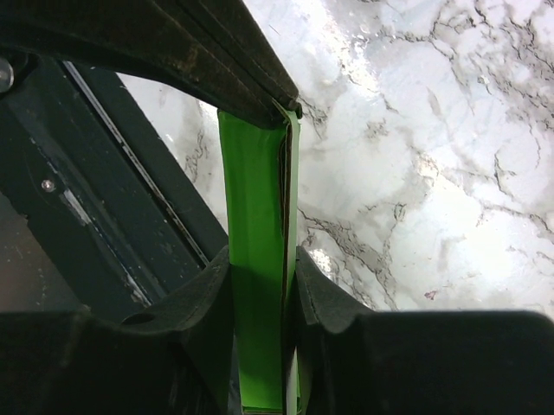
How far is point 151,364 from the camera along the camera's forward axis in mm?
50

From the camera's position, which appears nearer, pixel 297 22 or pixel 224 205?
pixel 297 22

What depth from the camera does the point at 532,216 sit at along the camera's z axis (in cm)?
23.1

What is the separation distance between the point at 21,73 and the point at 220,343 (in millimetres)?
322

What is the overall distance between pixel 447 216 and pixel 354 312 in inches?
7.69

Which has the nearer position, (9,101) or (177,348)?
(177,348)

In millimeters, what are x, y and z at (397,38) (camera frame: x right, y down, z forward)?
(81, -116, 229)

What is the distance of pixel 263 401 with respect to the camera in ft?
0.443

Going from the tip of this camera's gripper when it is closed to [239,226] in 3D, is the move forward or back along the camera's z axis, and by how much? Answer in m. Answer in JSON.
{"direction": "back", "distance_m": 0.037}

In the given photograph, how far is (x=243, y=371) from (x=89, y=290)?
24.5cm

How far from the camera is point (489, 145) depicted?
229 mm

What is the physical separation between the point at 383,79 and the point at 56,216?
301mm

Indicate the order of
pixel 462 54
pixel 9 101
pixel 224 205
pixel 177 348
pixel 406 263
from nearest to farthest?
pixel 177 348, pixel 462 54, pixel 406 263, pixel 224 205, pixel 9 101

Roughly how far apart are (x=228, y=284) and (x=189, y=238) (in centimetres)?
19.0

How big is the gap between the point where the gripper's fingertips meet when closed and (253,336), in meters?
0.037

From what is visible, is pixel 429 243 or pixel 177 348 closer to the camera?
pixel 177 348

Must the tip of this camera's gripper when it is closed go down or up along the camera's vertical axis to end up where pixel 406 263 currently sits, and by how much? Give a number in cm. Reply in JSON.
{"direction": "down", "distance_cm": 2.1}

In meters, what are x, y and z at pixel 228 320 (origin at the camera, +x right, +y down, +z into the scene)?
(-0.017, 0.036, 0.110)

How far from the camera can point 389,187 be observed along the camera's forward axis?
0.812 ft

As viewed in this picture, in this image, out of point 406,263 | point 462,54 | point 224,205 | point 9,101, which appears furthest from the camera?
point 9,101

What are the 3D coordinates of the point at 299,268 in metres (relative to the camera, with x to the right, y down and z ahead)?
(0.007, 0.020, 0.115)

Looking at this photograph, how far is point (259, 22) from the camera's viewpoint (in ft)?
0.806

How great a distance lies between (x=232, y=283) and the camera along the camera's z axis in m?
0.117

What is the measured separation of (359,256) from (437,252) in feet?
0.184

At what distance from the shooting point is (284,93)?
0.079m

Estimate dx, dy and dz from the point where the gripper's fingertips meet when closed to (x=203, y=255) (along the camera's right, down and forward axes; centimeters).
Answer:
(-5.8, 2.0, 14.2)

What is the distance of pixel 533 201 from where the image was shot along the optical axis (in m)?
0.230
